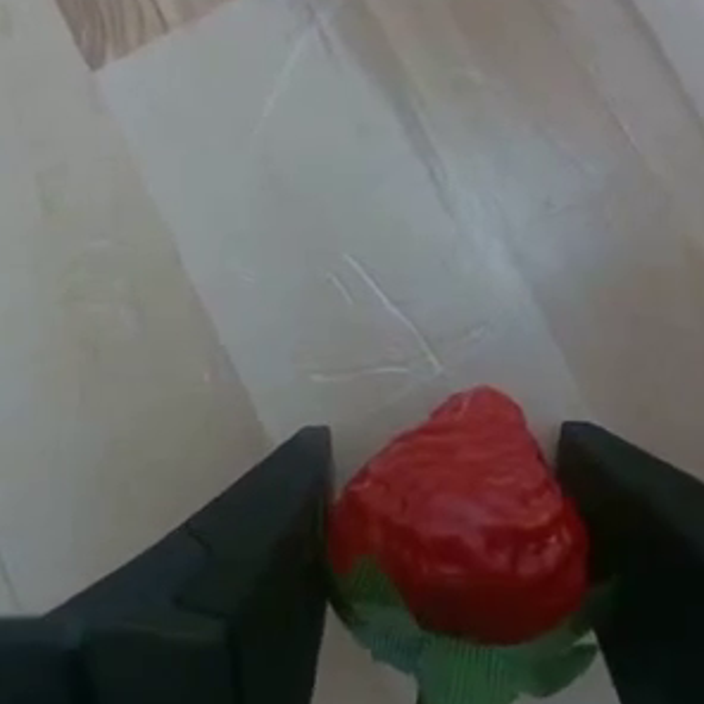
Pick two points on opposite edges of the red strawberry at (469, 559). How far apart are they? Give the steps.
Physical size ~ 3.5 cm
Endpoints: (377, 452), (573, 681)
Size in pixels = sqrt((573 - 377)**2 + (681 - 452)**2) = 301 px
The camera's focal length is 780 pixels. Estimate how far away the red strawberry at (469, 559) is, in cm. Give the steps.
Depth = focal length * physical size / size in pixels = 780 * 3.5 / 301 = 9.1 cm
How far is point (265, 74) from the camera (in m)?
0.118
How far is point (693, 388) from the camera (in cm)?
11.0
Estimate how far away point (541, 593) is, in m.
0.083
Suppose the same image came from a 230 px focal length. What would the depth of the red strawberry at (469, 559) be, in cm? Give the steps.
Depth = focal length * physical size / size in pixels = 230 * 3.5 / 301 = 2.7 cm
